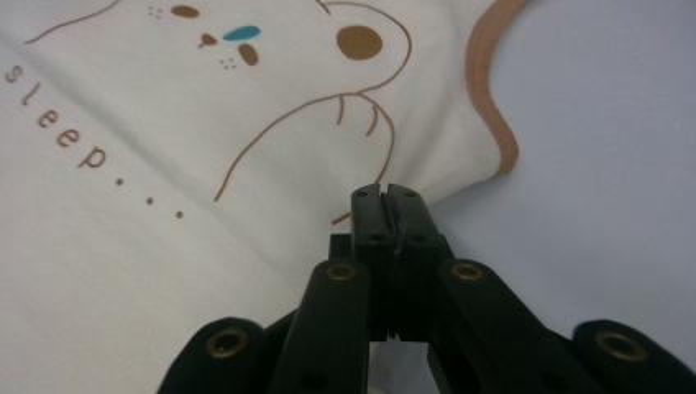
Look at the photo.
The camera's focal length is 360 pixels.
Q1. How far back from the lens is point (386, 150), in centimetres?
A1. 13.9

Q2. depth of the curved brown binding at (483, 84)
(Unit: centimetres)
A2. 15.5

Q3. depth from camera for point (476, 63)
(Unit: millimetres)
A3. 160

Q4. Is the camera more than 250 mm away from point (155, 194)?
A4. no

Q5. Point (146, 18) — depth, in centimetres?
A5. 16.4

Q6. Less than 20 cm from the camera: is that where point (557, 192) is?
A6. yes

